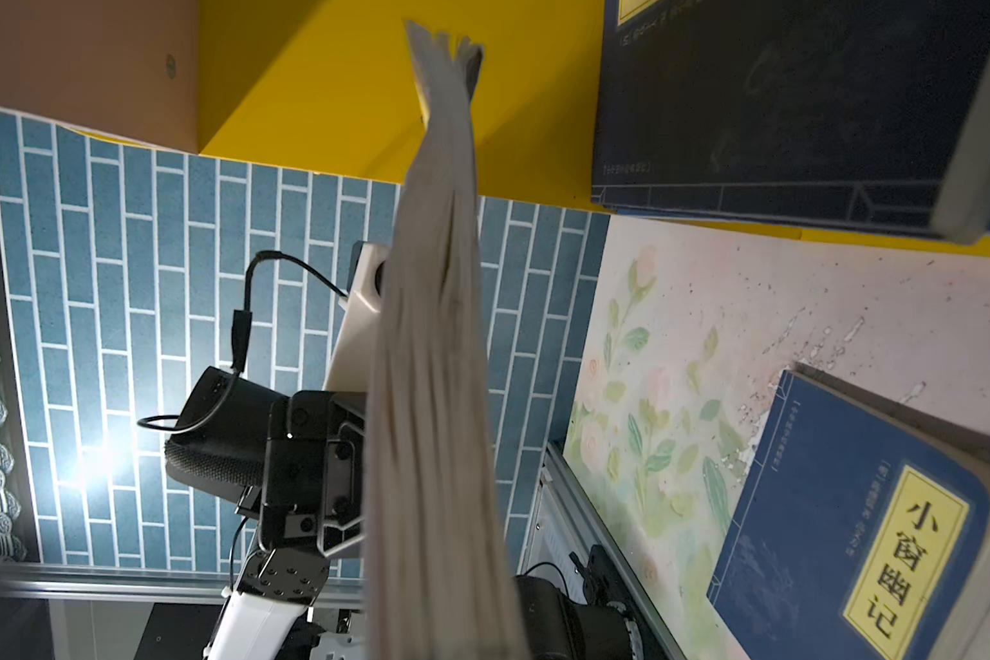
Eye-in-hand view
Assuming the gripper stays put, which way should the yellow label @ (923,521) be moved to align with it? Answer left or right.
left
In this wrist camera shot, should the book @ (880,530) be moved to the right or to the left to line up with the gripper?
left
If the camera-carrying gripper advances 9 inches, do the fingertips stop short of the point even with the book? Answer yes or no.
no
